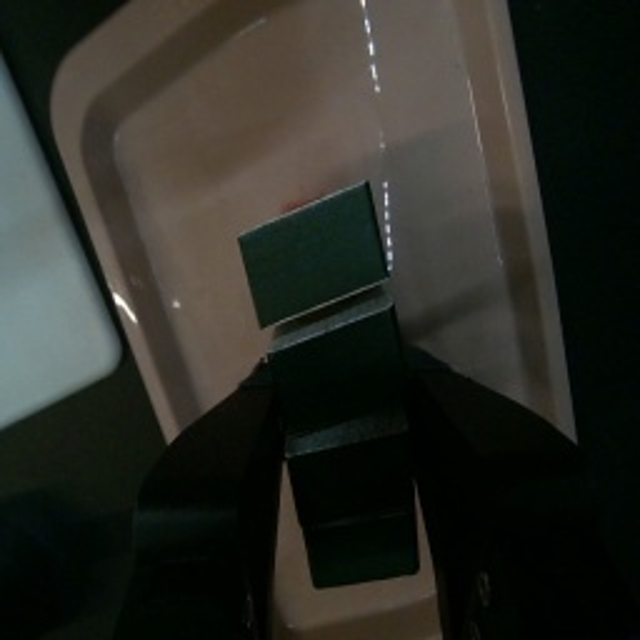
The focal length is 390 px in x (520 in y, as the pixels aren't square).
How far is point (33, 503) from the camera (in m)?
0.199
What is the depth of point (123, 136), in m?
0.162
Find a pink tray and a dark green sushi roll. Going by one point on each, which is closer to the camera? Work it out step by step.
Pink tray: at (186, 151), depth ≈ 16.2 cm
Dark green sushi roll: at (321, 266), depth ≈ 9.8 cm
Compare the depths: 9.8 < 16.2
Closer to the camera: dark green sushi roll
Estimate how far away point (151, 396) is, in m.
0.171
